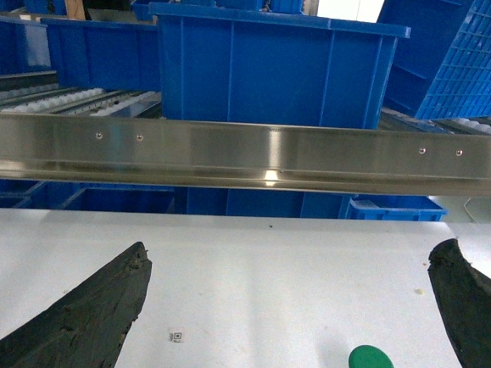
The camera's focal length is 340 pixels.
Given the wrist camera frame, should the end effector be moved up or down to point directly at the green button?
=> down
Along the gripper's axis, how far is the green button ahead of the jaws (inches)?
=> 3.9
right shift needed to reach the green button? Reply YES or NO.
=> YES
